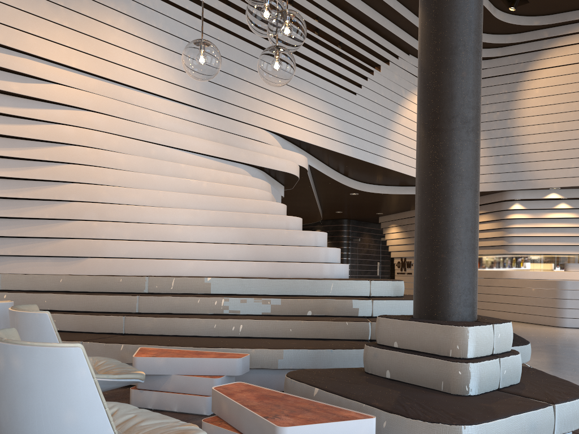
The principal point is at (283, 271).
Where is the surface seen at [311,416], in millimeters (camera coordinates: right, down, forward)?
(120, 620, 2127)

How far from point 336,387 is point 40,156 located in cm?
366

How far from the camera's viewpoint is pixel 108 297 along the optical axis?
4695mm

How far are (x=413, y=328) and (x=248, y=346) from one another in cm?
158

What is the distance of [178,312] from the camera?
4.67 m

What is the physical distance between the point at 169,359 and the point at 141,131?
2861mm

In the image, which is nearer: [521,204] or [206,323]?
[206,323]

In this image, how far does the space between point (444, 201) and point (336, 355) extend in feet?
5.29

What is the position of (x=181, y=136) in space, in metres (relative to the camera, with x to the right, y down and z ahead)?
(-1.16, -1.52, 5.64)

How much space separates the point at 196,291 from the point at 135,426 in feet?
9.66

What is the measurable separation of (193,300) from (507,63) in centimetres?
880

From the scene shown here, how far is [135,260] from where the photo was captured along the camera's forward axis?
194 inches

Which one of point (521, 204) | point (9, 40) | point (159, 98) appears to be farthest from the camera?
point (521, 204)

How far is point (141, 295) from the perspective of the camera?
185 inches

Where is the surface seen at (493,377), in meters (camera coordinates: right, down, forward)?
(1.12, 0.57, 2.67)

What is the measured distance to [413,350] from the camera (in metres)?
2.87

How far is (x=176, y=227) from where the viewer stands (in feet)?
16.8

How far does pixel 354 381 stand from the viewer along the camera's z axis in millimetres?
2882

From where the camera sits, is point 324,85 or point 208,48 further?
point 324,85

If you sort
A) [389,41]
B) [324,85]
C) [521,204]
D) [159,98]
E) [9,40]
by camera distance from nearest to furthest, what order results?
[9,40]
[159,98]
[324,85]
[389,41]
[521,204]

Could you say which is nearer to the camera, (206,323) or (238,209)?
(206,323)

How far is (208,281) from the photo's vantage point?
485cm

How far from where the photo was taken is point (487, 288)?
11.4 meters
